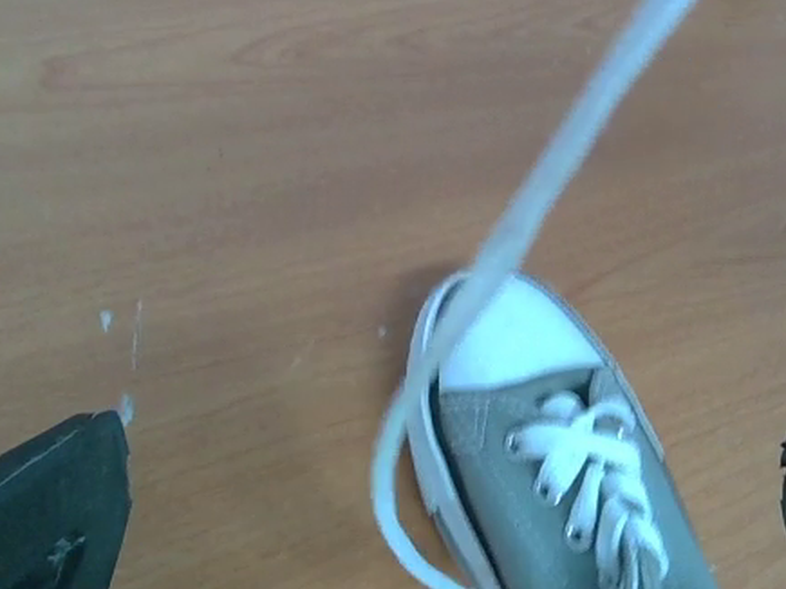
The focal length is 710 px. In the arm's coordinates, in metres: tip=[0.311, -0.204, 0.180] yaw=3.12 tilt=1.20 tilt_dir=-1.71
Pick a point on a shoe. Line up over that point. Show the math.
Shoe: at (542, 477)
Spot straight below the gripper: below the image
Error right in the image ≈ 0.063 m
Error up in the image ≈ 0.048 m
Image right, in the arm's axes = (cos(yaw), sin(yaw)) = (cos(3.12), sin(3.12)) = (-1.000, 0.022)
Image up, in the arm's axes = (-sin(yaw), cos(yaw)) = (-0.022, -1.000)
Move = error right · image right + error up · image up = 0.063 · (-1.000, 0.022) + 0.048 · (-0.022, -1.000) = (-0.064, -0.047) m
Goal = tip + move = (0.311, -0.204) + (-0.064, -0.047) = (0.247, -0.251) m
Length of the move = √((-0.064)² + (-0.047)²) = 0.079 m
Lined up before the move (within 0.02 m)? 0.079 ≥ 0.02, so no
